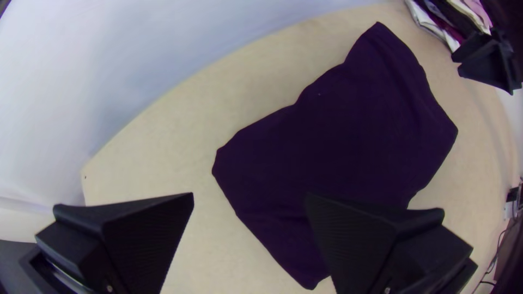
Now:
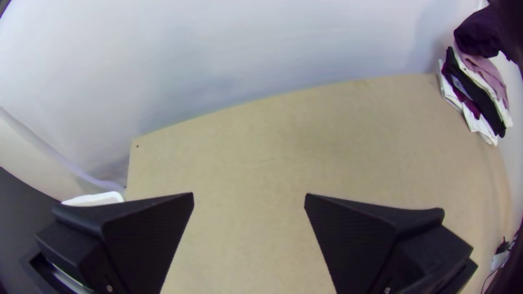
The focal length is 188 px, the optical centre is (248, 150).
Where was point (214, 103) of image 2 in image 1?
[143, 101]
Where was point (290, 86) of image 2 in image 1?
[221, 52]
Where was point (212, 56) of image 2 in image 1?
[115, 56]
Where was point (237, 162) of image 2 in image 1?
[170, 171]
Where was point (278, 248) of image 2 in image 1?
[240, 265]
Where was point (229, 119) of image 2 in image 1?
[152, 119]
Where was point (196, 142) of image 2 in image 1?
[128, 158]
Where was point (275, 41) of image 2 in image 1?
[180, 8]
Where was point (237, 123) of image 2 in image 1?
[162, 121]
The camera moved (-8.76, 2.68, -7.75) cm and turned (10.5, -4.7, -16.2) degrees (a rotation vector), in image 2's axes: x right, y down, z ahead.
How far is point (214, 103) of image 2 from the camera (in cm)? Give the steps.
Same point in image 1: (143, 101)
Lens distortion: too large to triangulate
Estimated depth ≈ 48.5 cm
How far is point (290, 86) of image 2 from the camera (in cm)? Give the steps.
Same point in image 1: (221, 52)
Lens distortion: too large to triangulate
Estimated depth ≈ 47.8 cm
